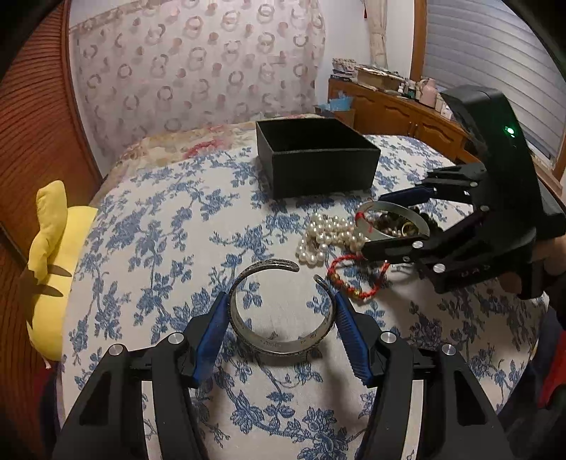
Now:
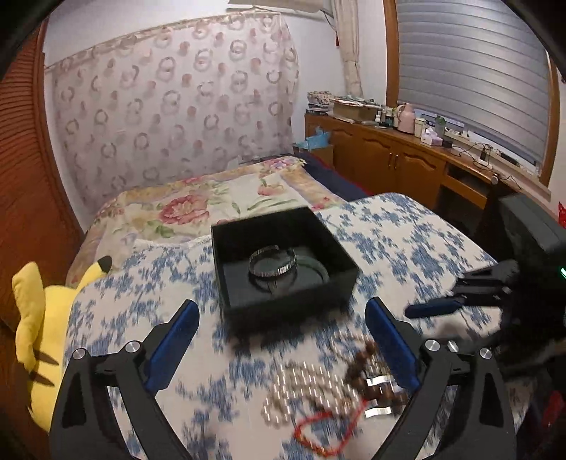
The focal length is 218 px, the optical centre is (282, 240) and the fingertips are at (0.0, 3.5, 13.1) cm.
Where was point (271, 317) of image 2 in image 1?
[306, 180]
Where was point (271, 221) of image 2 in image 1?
[306, 124]
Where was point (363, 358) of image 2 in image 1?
[386, 221]
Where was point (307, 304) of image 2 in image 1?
[337, 175]
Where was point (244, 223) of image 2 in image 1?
[285, 121]
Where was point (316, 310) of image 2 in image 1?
[343, 187]
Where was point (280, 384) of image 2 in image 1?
[316, 226]
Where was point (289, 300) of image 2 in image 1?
[322, 160]
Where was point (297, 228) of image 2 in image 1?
[327, 134]
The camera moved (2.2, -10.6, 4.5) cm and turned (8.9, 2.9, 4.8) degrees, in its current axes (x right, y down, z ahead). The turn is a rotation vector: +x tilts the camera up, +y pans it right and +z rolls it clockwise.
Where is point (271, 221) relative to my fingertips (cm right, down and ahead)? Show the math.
Match in image 1: (306, 124)
Lens distortion: too large to triangulate
Estimated depth ≈ 28.0 cm
Right of the camera = (x - centre x) · depth / focal length = (271 - 282) · 28.0 / 218 = -1.4 cm
Down from the camera = (y - centre y) · depth / focal length = (221 - 240) · 28.0 / 218 = -2.4 cm
From the fingertips = (right, down, depth) - fingertips = (-1.4, -2.4, 28.0) - (0.0, 3.5, 13.1) = (-1.4, -5.9, 14.9) cm
Would closing now pinch that exact spot? no
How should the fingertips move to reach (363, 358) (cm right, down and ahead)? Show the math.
Match in image 1: (386, 221)
Lens distortion: too large to triangulate
Estimated depth ≈ 17.2 cm
Right of the camera ≈ 7.6 cm
Down from the camera ≈ 11.0 cm
From the fingertips = (right, down, depth) - fingertips = (7.6, 11.0, 17.2) - (0.0, 3.5, 13.1) = (7.6, 7.5, 4.1) cm
Would closing now pinch that exact spot? no
